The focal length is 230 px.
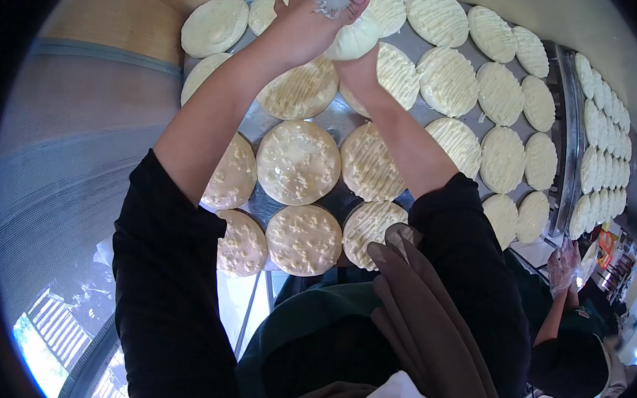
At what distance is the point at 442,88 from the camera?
342 mm

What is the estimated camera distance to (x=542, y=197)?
0.364 m

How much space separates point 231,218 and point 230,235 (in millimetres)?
36

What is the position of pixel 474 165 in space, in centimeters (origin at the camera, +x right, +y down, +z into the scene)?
(31.5, -7.2, 37.3)

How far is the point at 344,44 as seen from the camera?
0.189 m

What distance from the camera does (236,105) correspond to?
15.3 centimetres

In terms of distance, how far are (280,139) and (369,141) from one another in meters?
0.154

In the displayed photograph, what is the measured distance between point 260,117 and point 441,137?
13.23 inches

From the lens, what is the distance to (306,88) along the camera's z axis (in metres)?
0.351

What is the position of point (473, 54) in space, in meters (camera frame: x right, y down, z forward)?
(0.325, -0.319, 0.321)

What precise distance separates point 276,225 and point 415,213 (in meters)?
0.247

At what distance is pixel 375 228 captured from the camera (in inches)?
16.24

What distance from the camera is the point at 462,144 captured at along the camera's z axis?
365 mm

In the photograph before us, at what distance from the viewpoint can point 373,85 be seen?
265 mm

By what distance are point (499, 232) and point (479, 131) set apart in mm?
239

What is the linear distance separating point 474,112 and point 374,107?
27.8cm

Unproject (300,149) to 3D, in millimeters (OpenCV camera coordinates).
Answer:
(-31, -83, 374)

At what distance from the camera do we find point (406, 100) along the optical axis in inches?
14.07
